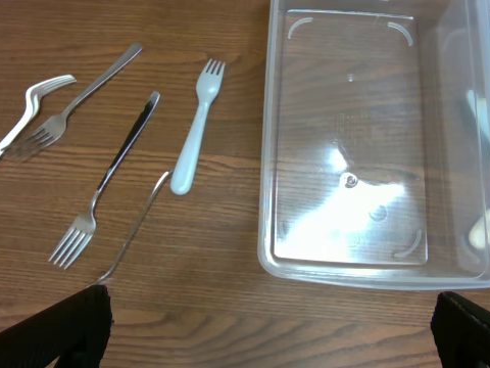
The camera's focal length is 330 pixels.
Q1. Which way is the pale utensil at 44,87 from the gripper, left or right?
A1. Left.

Q2. The distance from the gripper fingertips to the white plastic fork at 207,87 is what?
A2. 315mm.

Q3. How far ahead along the tool axis is the pale utensil at 44,87 from the TCP?
A3. 301mm.

